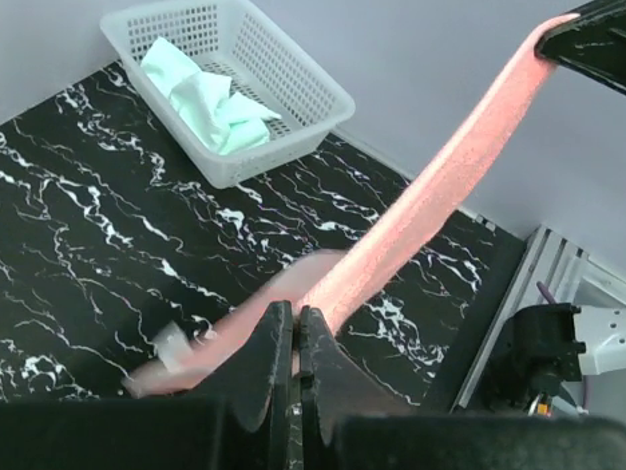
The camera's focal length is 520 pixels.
The camera is separated from the surface at (x=28, y=327) by fifty-eight centimetres.
The estimated depth of the surface at (x=327, y=58) from the camera is ninety centimetres.
The segment joining the surface at (x=28, y=327) and the surface at (x=391, y=79) has a length of sixty-four centimetres.
From the viewpoint of this photo, the surface at (x=328, y=239) is seventy-six centimetres away.
A straight line from the surface at (x=123, y=114) to the surface at (x=327, y=58) would be thirty-five centimetres long.
From the look of it, the surface at (x=76, y=63) is eighty-one centimetres from the camera.
